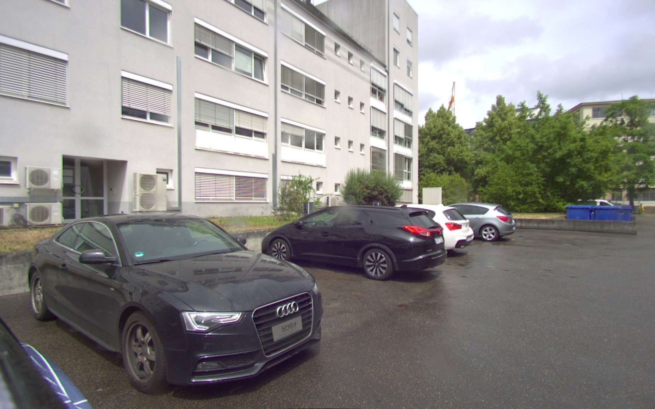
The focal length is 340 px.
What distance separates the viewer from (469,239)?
951 centimetres

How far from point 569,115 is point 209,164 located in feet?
78.5

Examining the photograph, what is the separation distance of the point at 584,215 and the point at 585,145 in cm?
574

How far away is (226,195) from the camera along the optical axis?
15623 millimetres

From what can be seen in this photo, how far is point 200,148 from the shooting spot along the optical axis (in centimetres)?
1453

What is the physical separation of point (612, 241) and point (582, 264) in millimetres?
9587

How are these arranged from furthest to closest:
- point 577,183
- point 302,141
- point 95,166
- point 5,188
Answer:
point 577,183
point 302,141
point 95,166
point 5,188

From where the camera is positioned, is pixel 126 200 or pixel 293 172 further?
pixel 293 172

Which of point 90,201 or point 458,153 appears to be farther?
point 458,153

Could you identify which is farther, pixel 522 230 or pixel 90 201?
pixel 522 230

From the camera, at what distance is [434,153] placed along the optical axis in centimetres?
4194

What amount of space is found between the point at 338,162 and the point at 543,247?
14.0m

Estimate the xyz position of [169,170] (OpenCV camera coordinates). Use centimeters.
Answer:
(-605, -125, 1346)

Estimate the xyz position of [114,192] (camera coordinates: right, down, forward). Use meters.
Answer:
(-7.68, -0.41, 12.57)

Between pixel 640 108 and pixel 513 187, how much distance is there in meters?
33.3

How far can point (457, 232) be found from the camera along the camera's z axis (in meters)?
9.17

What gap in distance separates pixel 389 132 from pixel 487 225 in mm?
17707

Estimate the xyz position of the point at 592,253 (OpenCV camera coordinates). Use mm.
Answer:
(8242, 1502, 10397)

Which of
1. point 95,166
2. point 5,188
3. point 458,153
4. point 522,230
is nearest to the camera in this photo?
point 5,188

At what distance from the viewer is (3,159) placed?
951 cm

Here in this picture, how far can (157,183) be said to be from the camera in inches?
486

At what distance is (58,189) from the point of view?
10042 mm

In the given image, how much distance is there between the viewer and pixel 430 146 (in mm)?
41589
